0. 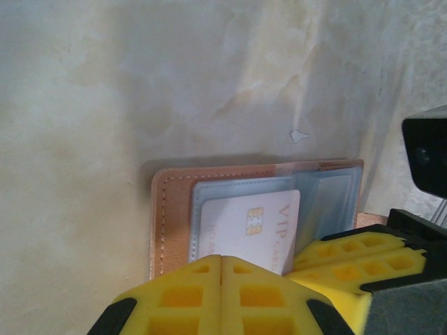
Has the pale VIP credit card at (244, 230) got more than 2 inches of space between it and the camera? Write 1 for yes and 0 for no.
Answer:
1
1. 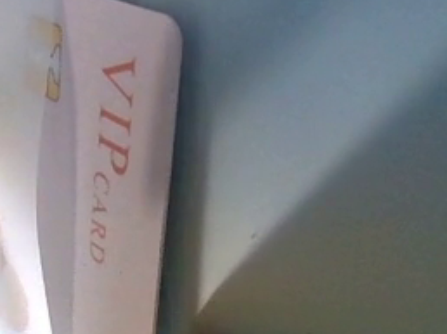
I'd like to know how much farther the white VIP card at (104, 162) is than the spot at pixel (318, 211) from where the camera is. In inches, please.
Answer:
The white VIP card at (104, 162) is farther by 0.8 inches.
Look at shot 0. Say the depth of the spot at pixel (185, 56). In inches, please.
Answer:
3.7 inches, roughly.
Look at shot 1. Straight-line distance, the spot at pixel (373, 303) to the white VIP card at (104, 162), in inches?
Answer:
The distance is about 1.7 inches.
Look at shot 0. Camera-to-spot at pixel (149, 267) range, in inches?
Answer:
I'd say 3.7 inches.
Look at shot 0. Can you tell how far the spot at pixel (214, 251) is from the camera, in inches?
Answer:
It's roughly 4.2 inches from the lens.
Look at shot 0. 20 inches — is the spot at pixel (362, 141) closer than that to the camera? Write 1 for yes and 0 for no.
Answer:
1
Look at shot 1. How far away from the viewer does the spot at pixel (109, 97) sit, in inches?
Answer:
3.9 inches or so.
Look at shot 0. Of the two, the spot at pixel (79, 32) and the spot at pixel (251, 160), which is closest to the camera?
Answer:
Looks like the spot at pixel (79, 32).
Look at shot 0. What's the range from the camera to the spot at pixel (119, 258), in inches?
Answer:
I'd estimate 3.5 inches.
